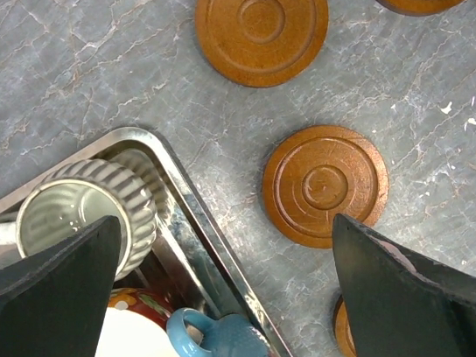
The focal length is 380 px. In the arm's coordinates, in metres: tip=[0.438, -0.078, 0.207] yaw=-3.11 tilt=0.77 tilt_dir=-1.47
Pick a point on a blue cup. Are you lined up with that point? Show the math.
Blue cup: at (232, 349)
Going straight down, the gripper lands at: (239, 172)
Offset right in the picture ≈ -0.003 m
Offset up in the picture ≈ -0.126 m
Picture right, in the arm's axes = (cos(yaw), sin(yaw)) = (cos(-3.11), sin(-3.11)) = (-1.000, -0.032)
Picture up, in the arm's axes = (-sin(yaw), cos(yaw)) = (0.032, -1.000)
Move = offset right × picture right + offset up × picture up = -0.003 × (-1.000, -0.032) + (-0.126) × (0.032, -1.000) = (-0.001, 0.126) m
Goal = tip + move = (0.438, -0.078) + (-0.001, 0.126) = (0.437, 0.048) m
Length of the move = √((-0.001)² + 0.126²) = 0.126 m
Lined up (within 0.02 m)? 0.126 ≥ 0.02, so no
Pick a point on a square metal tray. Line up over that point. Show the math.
Square metal tray: at (191, 270)
Going straight down, the gripper lands at: (239, 172)
Offset right in the picture ≈ -0.046 m
Offset up in the picture ≈ -0.095 m
Picture right, in the arm's axes = (cos(yaw), sin(yaw)) = (cos(-3.11), sin(-3.11)) = (-1.000, -0.032)
Picture up, in the arm's axes = (-sin(yaw), cos(yaw)) = (0.032, -1.000)
Move = offset right × picture right + offset up × picture up = -0.046 × (-1.000, -0.032) + (-0.095) × (0.032, -1.000) = (0.043, 0.096) m
Goal = tip + move = (0.438, -0.078) + (0.043, 0.096) = (0.481, 0.018) m
Length of the move = √(0.043² + 0.096²) = 0.105 m
Lined up already (within 0.02 m)? 0.105 ≥ 0.02, so no
